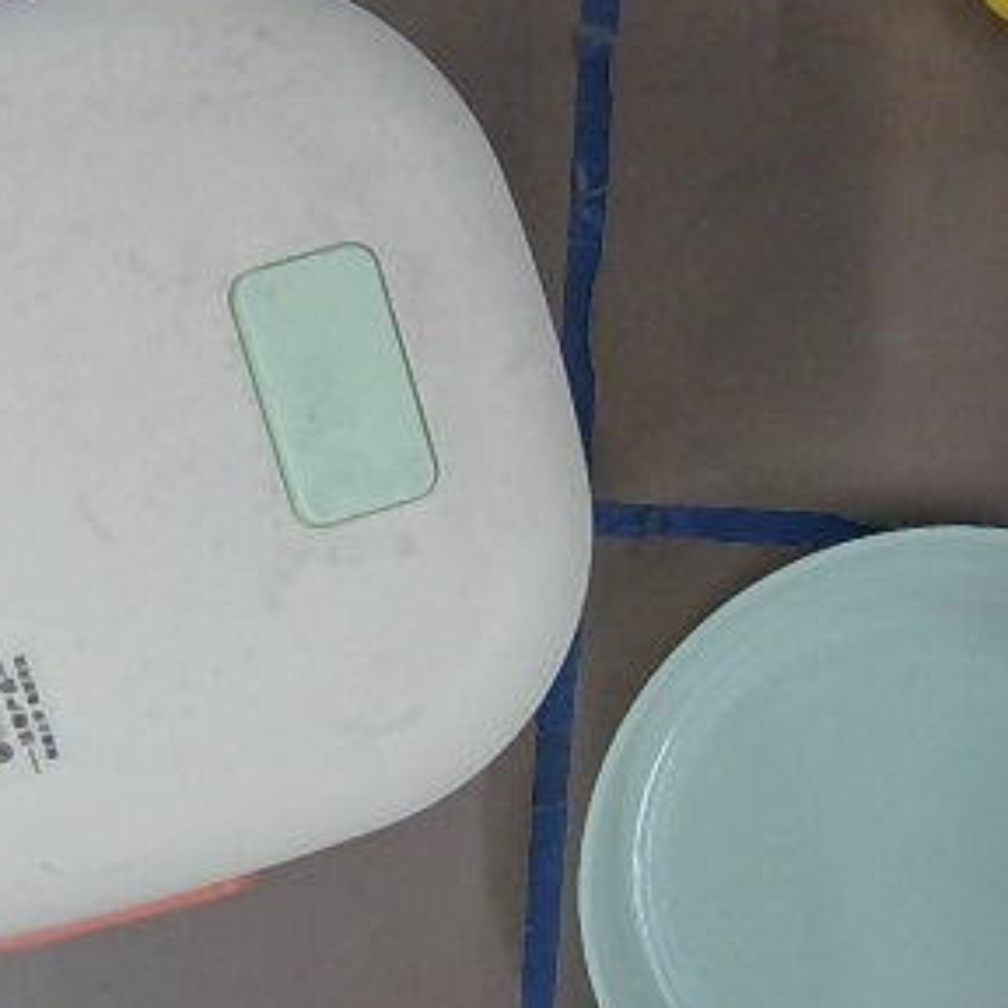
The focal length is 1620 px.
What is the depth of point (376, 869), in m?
0.48
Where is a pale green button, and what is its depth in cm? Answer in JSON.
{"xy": [323, 351], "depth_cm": 27.3}
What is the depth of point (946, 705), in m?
0.46
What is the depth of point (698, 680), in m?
0.45
